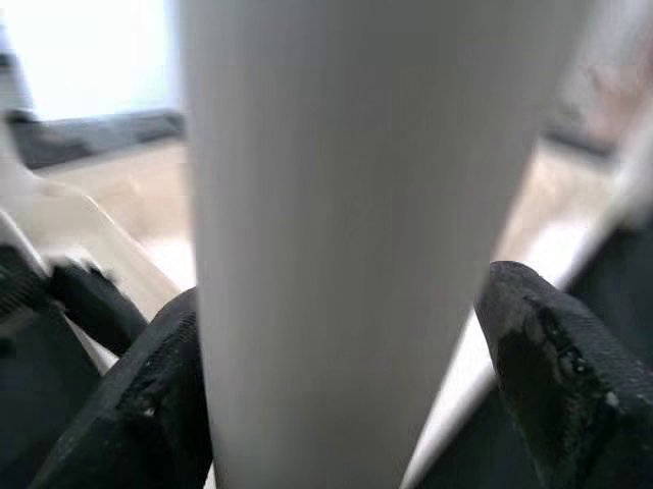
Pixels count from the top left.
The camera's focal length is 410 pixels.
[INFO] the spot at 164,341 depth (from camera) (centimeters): 6.7
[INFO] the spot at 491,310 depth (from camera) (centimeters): 8.3
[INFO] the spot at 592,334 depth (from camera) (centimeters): 6.4
